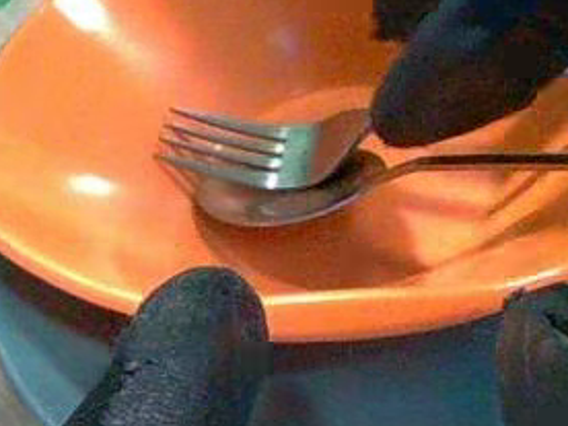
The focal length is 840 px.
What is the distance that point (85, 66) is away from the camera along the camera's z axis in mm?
239

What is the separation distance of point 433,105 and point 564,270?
1.89 inches

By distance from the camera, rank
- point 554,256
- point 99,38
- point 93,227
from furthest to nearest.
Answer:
point 99,38, point 93,227, point 554,256

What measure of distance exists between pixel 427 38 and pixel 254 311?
0.095 meters

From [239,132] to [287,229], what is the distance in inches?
1.26

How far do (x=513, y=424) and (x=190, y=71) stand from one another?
186 millimetres

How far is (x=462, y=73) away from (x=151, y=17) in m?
0.120

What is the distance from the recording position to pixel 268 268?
0.709 feet

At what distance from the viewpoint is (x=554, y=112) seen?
8.51 inches

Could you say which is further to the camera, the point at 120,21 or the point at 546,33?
the point at 120,21

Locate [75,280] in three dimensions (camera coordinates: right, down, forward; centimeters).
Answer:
(-4.1, 1.4, 16.7)

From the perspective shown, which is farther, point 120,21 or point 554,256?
point 120,21

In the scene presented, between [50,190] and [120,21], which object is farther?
[120,21]

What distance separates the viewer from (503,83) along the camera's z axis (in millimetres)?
169

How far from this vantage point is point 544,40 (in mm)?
159

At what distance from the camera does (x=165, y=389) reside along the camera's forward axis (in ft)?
0.231

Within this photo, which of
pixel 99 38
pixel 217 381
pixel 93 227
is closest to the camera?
pixel 217 381

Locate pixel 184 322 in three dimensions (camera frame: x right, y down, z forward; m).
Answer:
(-0.010, 0.011, 0.082)

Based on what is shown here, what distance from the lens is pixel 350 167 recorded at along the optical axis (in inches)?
8.57

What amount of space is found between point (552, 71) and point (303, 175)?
0.246 feet

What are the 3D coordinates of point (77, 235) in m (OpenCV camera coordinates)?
(-0.049, 0.006, 0.200)

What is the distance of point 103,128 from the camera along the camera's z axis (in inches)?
9.24

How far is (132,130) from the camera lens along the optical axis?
24.1 centimetres
